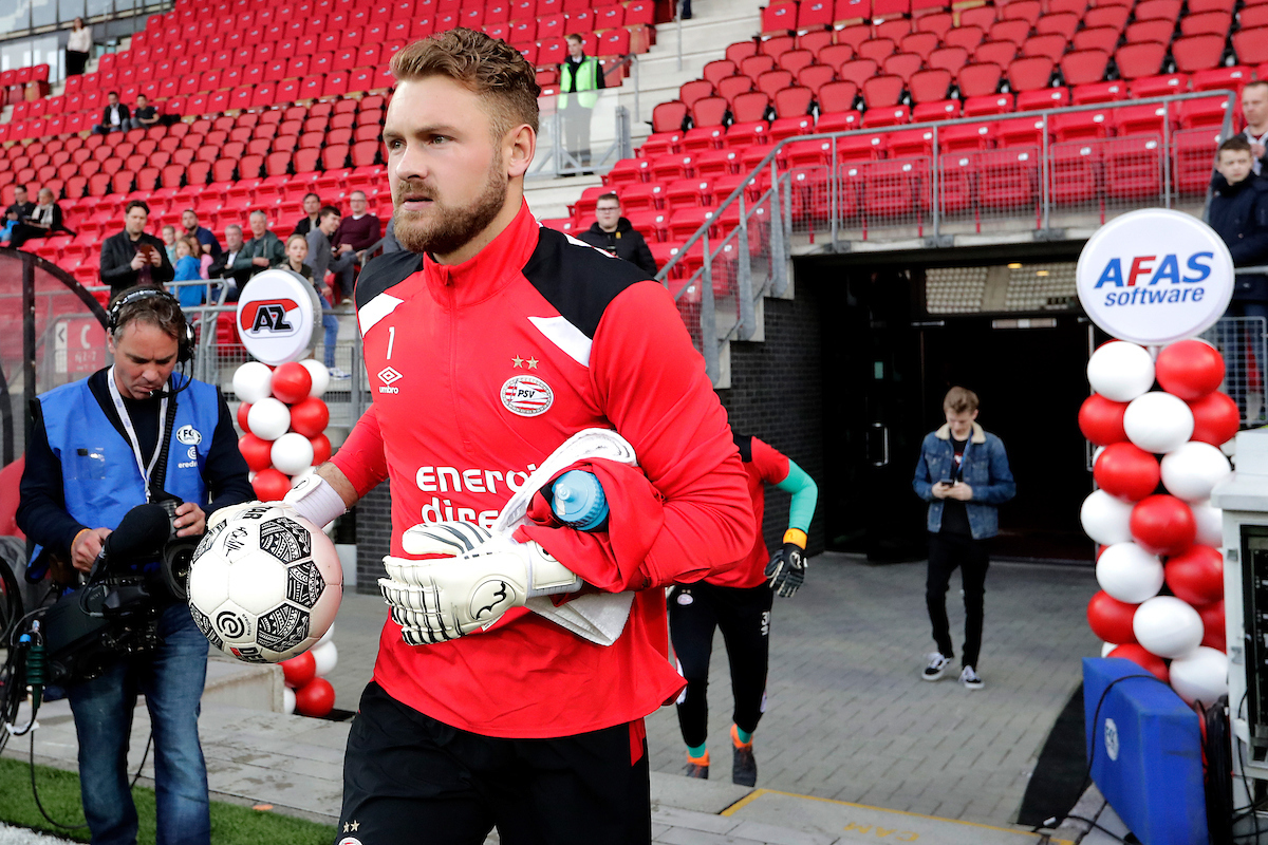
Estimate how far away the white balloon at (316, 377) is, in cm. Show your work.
Opposite edges: (309, 358), (319, 397)
Physical size ~ 27.5 cm
Size in pixels = sqrt((319 - 309)**2 + (397 - 358)**2) = 40 px
Focal length ~ 1100 px
Distance = focal length * physical size / size in pixels = 1100 * 27.5 / 40 = 756.2 cm
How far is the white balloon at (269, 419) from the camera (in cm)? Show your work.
Opposite edges: (269, 397), (269, 440)
Physical size ~ 29.0 cm
Size in pixels = 440 - 397 = 43 px
Distance = focal length * physical size / size in pixels = 1100 * 29.0 / 43 = 741.9 cm
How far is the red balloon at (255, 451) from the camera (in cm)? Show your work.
Opposite edges: (253, 433), (253, 471)
Physical size ~ 25.4 cm
Size in pixels = 471 - 433 = 38 px
Distance = focal length * physical size / size in pixels = 1100 * 25.4 / 38 = 735.3 cm
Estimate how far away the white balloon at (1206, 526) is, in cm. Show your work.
Opposite edges: (1206, 499), (1214, 548)
Physical size ~ 25.4 cm
Size in pixels = sqrt((1214 - 1206)**2 + (548 - 499)**2) = 50 px
Distance = focal length * physical size / size in pixels = 1100 * 25.4 / 50 = 558.8 cm
